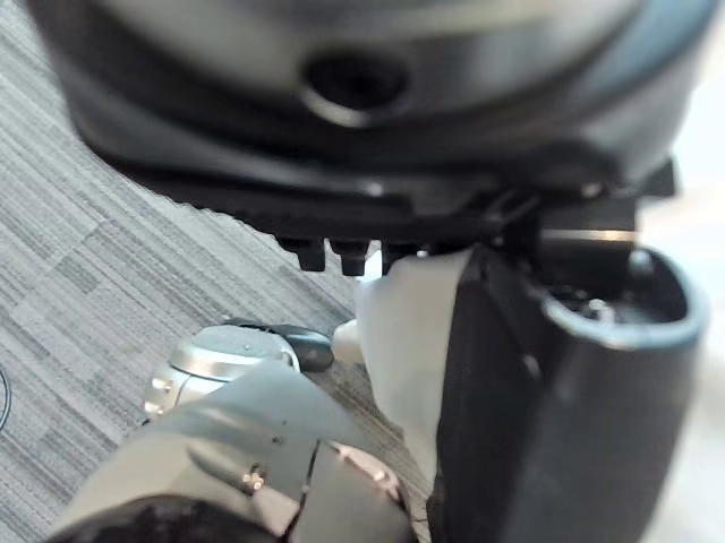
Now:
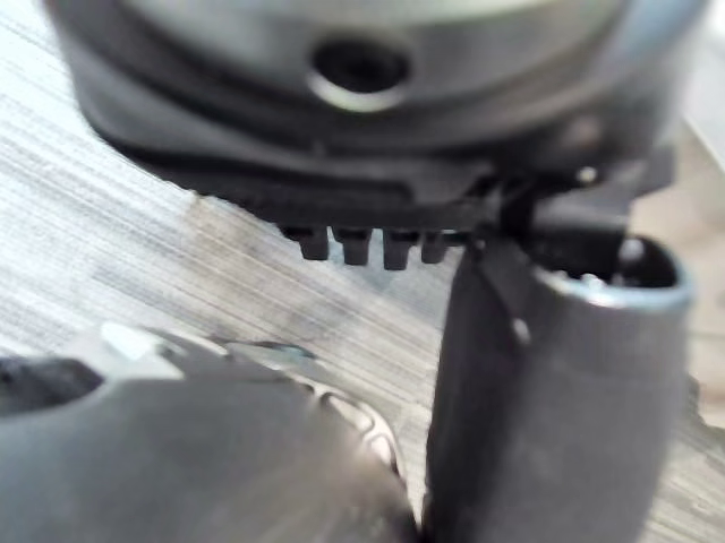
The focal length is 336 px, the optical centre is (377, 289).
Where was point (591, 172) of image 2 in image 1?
moved
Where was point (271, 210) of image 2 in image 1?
on the gripper
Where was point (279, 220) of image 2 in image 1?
on the gripper
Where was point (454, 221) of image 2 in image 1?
on the gripper
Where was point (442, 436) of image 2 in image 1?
on the gripper
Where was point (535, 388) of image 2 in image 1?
moved
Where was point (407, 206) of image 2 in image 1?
on the gripper
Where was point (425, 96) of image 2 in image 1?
moved
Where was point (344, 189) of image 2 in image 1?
on the gripper
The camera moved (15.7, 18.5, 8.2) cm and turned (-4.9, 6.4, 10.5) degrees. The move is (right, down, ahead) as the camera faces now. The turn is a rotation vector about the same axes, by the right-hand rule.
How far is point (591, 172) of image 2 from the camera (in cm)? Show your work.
Match in image 1: it moved, so can't triangulate
Estimated depth ~ 5.4 cm
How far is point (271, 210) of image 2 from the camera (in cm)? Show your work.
Match in image 1: it moves with the camera, so can't triangulate
Estimated depth ~ 7.2 cm
